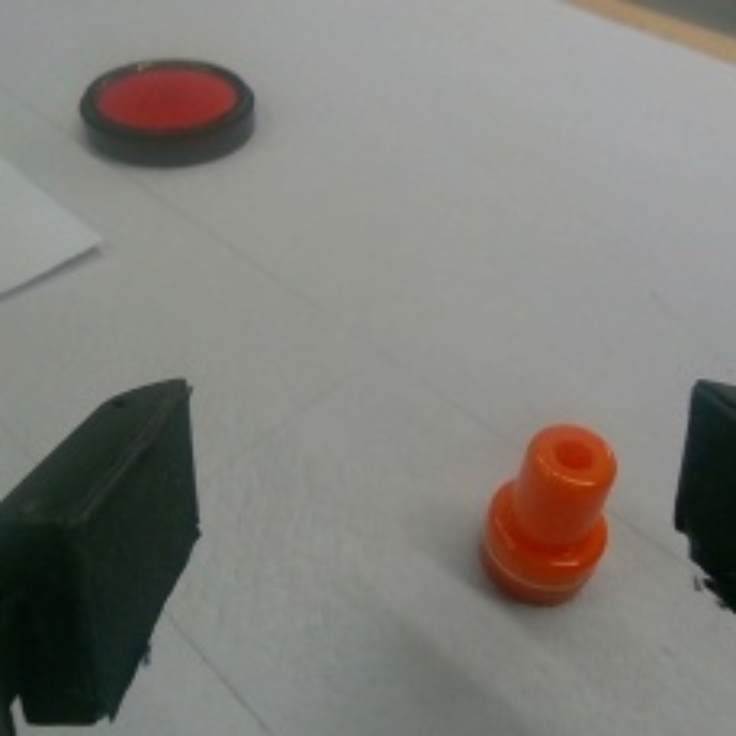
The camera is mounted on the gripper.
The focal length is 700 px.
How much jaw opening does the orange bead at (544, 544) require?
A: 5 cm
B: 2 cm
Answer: B
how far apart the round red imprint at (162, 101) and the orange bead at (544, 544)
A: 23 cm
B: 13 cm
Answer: A
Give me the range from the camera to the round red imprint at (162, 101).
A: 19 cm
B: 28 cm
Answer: B
